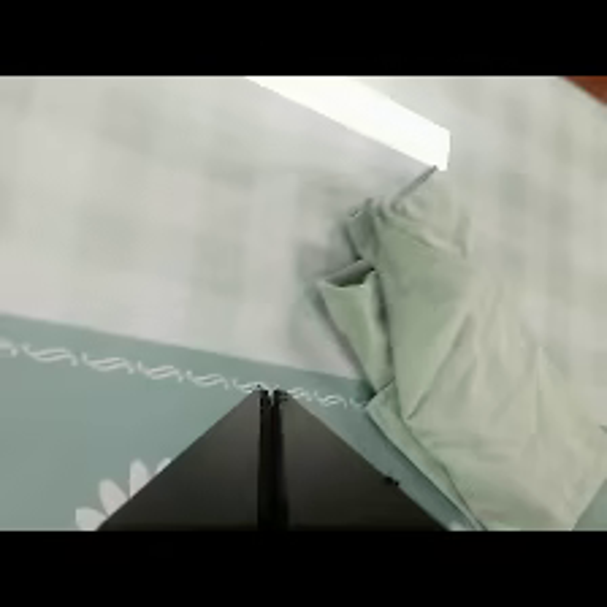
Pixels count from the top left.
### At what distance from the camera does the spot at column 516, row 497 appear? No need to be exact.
584 mm

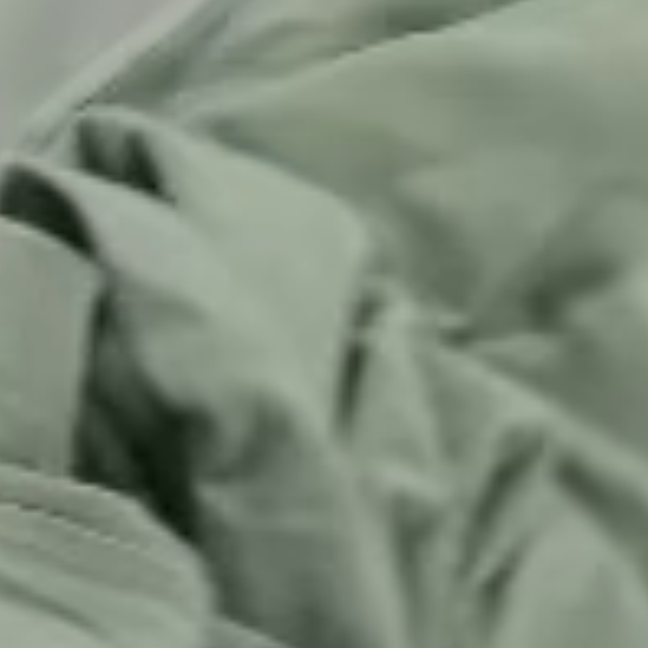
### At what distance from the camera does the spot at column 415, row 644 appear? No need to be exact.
274 mm

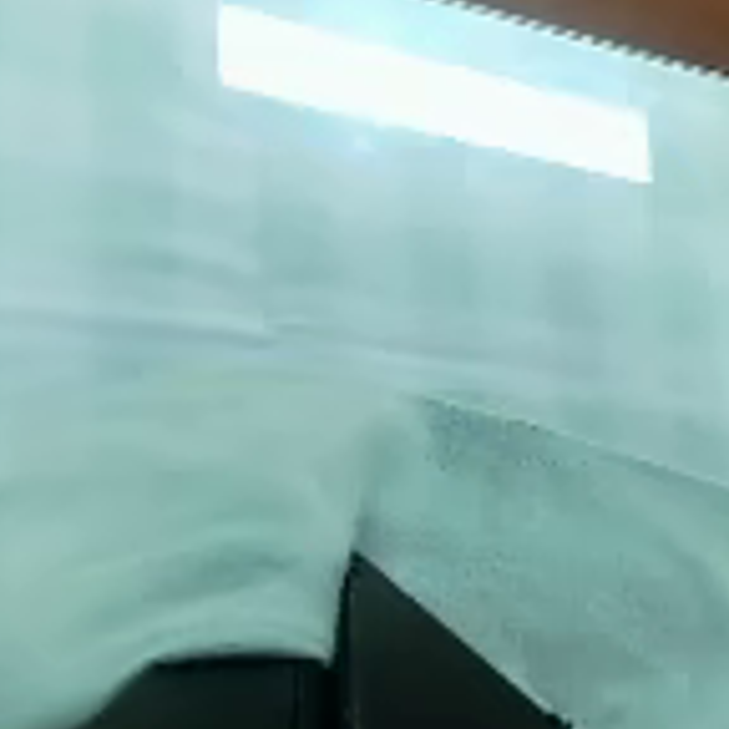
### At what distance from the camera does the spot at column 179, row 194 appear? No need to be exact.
538 mm

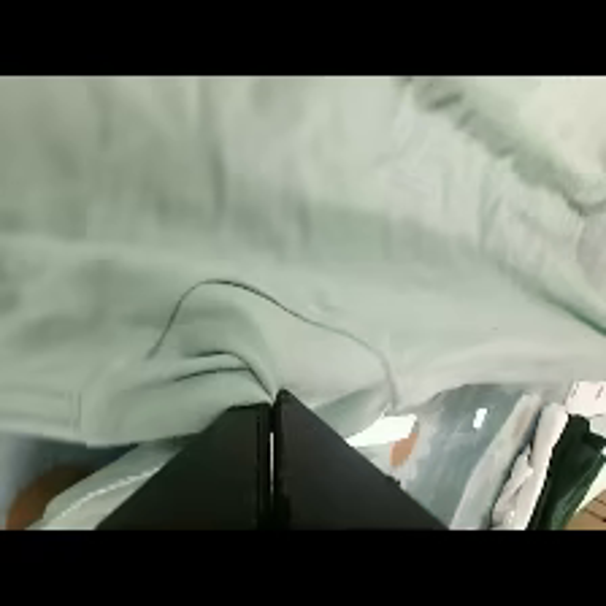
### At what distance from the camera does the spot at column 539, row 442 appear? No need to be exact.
783 mm

